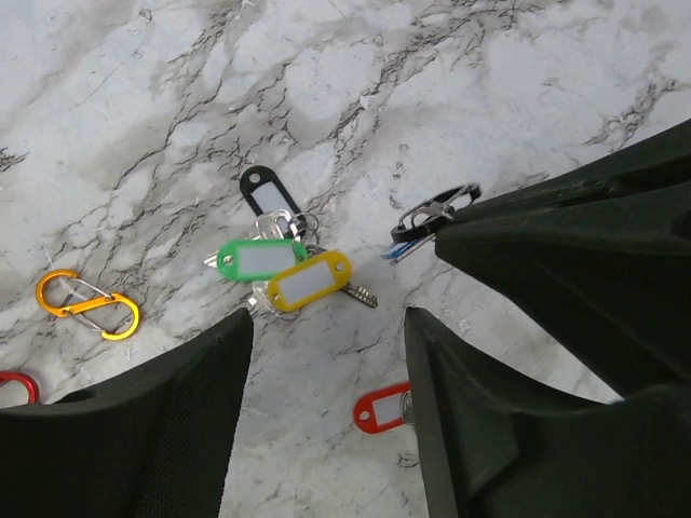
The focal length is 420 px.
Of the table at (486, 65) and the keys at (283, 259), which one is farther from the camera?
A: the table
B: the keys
A: the table
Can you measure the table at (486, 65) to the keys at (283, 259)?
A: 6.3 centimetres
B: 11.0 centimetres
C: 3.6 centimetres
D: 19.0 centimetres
D: 19.0 centimetres
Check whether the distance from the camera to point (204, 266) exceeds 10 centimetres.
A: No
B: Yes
B: Yes
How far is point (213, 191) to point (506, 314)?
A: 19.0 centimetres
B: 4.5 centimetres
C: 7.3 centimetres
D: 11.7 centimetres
A: 19.0 centimetres
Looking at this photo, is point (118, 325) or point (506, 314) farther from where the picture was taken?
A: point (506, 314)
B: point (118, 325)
A: point (506, 314)
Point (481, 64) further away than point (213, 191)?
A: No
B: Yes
B: Yes
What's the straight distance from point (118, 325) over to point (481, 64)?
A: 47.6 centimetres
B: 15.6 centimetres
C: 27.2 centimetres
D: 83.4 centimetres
C: 27.2 centimetres
